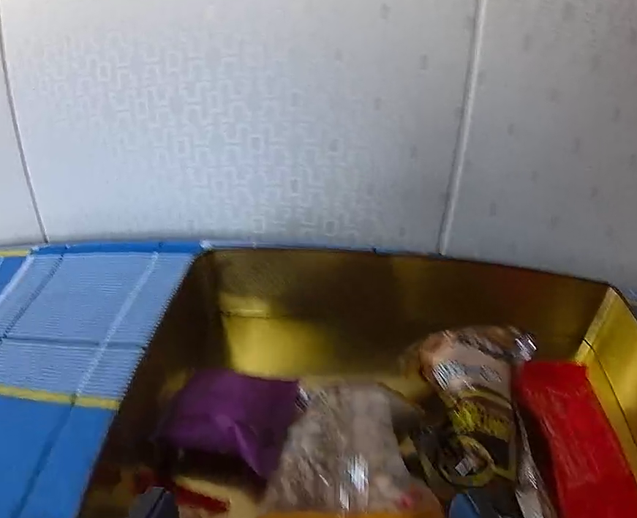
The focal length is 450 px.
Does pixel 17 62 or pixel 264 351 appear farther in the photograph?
pixel 17 62

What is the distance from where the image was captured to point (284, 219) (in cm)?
39.4

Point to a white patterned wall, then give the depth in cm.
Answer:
(243,82), 33.2 cm

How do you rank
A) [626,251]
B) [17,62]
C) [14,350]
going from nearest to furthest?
1. [14,350]
2. [17,62]
3. [626,251]

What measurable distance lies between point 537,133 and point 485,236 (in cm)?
10.8

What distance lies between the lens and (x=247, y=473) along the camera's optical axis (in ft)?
0.606

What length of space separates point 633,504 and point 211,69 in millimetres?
397

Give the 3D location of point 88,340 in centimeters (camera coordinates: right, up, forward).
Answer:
(-15.5, -4.8, 27.0)

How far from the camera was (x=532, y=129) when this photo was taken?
0.334m

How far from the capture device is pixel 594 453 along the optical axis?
185 mm

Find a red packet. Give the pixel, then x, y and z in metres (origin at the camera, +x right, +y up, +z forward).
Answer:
(580, 448), at (0.138, -0.090, 0.190)

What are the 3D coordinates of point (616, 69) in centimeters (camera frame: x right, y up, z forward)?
(24.2, 17.6, 29.3)

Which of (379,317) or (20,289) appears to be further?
(20,289)

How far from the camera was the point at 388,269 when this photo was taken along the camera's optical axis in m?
0.269

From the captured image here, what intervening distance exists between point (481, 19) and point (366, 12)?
0.280 feet

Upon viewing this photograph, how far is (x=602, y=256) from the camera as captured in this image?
0.384 metres

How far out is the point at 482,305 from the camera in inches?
10.90

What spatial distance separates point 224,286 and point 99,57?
23.1cm

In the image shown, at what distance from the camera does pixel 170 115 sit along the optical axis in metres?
0.346

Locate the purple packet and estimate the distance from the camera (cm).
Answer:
(236, 418), 17.8 cm
